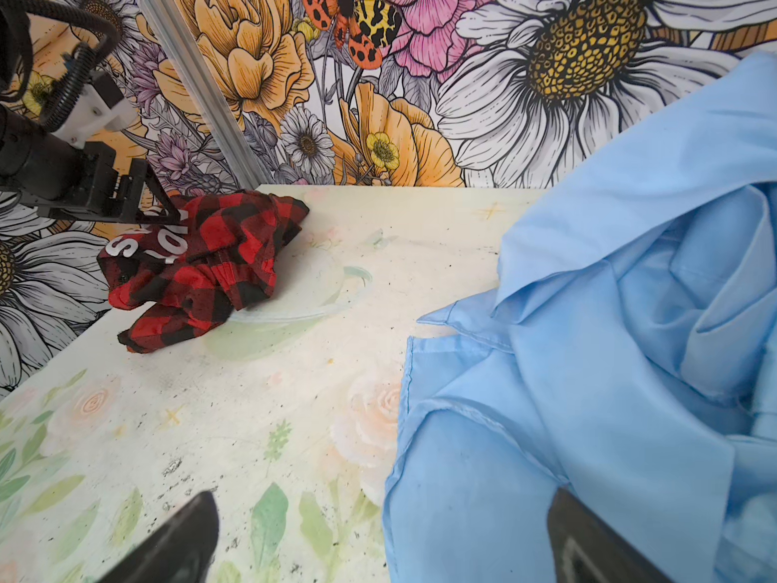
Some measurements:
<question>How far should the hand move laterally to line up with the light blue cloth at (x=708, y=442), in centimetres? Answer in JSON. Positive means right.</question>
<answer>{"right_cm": 14.3}</answer>
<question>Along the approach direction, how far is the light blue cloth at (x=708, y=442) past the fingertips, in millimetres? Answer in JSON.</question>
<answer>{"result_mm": 43}</answer>
